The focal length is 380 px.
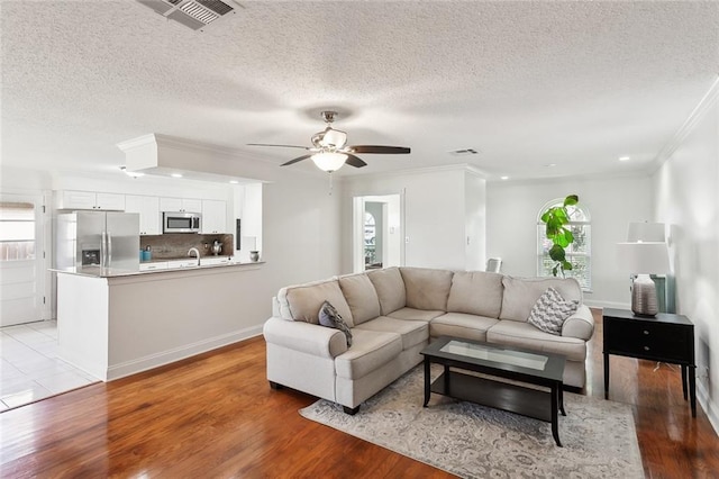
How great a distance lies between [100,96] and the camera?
273cm

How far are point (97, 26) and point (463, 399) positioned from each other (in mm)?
3247

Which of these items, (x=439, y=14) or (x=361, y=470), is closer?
(x=439, y=14)

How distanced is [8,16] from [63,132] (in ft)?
7.84

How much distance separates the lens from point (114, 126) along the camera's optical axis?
3.50m

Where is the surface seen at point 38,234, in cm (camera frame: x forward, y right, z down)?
(600, -513, -8)

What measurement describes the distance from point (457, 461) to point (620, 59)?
102 inches

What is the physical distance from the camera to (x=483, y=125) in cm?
353

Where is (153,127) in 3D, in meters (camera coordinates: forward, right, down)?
(3.55, -1.95, -1.06)

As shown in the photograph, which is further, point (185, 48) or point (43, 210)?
point (43, 210)

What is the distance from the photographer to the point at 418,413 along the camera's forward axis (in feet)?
9.75

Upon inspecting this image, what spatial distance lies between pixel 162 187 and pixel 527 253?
23.4 feet

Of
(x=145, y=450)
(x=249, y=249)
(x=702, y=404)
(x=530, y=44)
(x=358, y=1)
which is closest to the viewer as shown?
(x=358, y=1)

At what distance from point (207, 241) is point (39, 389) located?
4.74 metres

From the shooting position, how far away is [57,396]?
3.32m

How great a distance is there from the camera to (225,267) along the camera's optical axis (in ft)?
15.9

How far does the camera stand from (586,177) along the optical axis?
6.80 meters

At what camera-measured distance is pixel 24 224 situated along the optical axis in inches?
230

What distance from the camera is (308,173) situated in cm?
607

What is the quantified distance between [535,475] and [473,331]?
1.66 metres

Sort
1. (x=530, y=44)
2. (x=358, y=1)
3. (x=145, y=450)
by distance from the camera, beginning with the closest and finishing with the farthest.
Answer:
(x=358, y=1), (x=530, y=44), (x=145, y=450)

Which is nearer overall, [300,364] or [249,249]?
[300,364]

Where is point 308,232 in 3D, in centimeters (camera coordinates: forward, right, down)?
(617, -84, -12)
